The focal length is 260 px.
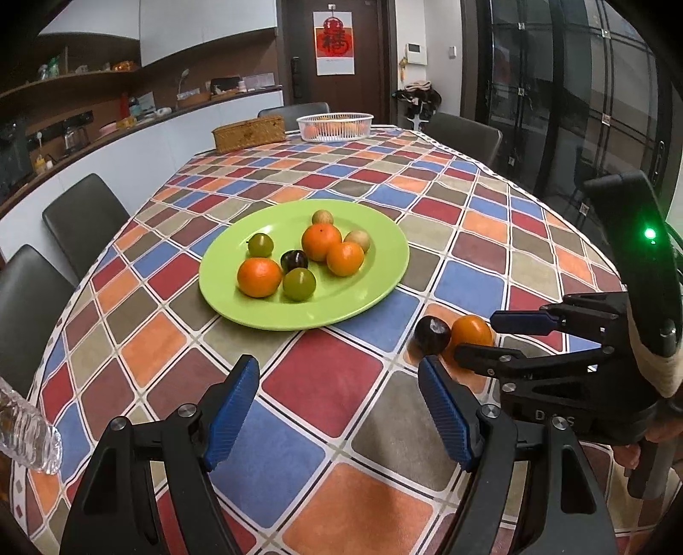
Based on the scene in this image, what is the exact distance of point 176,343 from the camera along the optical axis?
0.204 meters

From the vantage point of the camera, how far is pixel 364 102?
1.947 m

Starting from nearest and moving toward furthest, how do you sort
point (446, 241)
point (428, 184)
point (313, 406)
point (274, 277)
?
point (313, 406), point (274, 277), point (446, 241), point (428, 184)

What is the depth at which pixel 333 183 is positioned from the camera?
1.451 ft

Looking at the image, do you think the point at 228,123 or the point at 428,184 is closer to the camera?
the point at 428,184

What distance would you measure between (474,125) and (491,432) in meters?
0.828

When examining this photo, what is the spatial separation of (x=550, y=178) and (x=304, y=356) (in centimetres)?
156.3

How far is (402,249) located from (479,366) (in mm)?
146

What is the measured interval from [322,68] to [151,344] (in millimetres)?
2439

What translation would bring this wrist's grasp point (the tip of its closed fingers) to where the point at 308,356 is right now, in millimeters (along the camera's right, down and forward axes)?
(-23, 16, 63)

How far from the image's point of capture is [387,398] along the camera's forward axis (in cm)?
16.6

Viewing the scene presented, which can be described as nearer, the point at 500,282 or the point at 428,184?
the point at 500,282

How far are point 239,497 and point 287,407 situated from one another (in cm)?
7.3

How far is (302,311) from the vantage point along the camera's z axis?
0.678 ft

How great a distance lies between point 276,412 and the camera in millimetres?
161

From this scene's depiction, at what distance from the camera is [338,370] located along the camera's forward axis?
7.24 inches

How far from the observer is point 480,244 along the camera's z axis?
0.294 metres

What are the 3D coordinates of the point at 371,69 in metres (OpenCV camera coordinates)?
(0.296, -1.978, 1.723)

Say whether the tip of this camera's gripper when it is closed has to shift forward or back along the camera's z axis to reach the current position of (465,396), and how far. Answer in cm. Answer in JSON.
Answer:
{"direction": "back", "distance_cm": 4.9}

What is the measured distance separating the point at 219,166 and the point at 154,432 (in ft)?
2.473

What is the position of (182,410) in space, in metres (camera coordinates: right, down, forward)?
(-0.054, 0.041, 0.072)

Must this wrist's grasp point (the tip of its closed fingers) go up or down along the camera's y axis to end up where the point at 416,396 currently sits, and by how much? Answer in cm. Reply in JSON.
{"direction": "down", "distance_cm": 3.8}

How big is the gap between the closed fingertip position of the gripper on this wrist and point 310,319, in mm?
70

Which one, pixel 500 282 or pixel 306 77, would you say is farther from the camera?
pixel 306 77

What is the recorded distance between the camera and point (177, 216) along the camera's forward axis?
0.410 m

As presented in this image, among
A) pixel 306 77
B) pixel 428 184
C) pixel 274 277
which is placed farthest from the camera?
pixel 306 77

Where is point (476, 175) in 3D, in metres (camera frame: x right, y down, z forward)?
(0.313, -0.260, 0.498)
